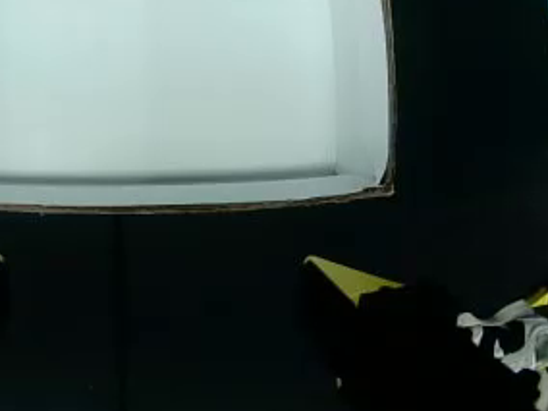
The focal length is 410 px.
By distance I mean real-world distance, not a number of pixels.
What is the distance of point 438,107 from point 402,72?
62 mm

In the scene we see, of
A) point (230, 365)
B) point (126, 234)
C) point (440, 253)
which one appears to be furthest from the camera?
point (440, 253)

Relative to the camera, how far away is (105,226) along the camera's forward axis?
34.0cm

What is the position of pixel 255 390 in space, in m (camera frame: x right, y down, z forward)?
(-0.007, 0.208, 0.427)

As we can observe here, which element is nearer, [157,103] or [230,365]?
[157,103]

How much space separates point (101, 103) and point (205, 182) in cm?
11.5

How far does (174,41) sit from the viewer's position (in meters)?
0.321

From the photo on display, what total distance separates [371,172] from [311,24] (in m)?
0.150

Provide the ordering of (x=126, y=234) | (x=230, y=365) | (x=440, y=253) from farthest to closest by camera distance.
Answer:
(x=440, y=253), (x=230, y=365), (x=126, y=234)

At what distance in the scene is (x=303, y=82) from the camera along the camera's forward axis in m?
0.362

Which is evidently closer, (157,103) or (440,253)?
(157,103)

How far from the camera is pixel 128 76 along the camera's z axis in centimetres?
31.6

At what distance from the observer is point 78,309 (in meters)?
0.350

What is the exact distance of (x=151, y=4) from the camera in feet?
1.011

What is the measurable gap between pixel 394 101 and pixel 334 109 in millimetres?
97

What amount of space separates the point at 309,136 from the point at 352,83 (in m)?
0.064

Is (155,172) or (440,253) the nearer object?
(155,172)

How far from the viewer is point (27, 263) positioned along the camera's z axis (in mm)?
327

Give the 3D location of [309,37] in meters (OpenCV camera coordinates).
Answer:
(0.039, -0.151, 0.355)

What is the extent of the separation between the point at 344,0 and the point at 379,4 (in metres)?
0.063

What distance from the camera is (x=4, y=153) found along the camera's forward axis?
0.298 m

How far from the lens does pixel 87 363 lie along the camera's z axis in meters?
0.367

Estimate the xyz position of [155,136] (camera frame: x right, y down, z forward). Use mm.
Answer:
(-101, -59, 334)
